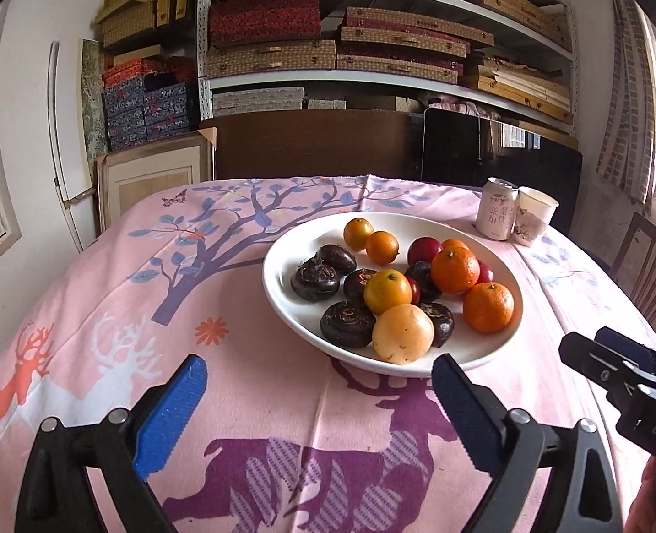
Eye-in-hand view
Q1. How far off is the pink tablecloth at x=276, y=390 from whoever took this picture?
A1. It's about 7.2 inches away.

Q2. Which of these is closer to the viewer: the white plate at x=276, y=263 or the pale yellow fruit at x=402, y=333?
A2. Should be the pale yellow fruit.

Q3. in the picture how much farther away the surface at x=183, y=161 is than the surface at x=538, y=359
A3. The gap is 32.2 inches.

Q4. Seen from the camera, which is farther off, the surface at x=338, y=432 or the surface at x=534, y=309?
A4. The surface at x=534, y=309 lies farther out.

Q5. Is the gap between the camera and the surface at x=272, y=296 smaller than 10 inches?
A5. Yes

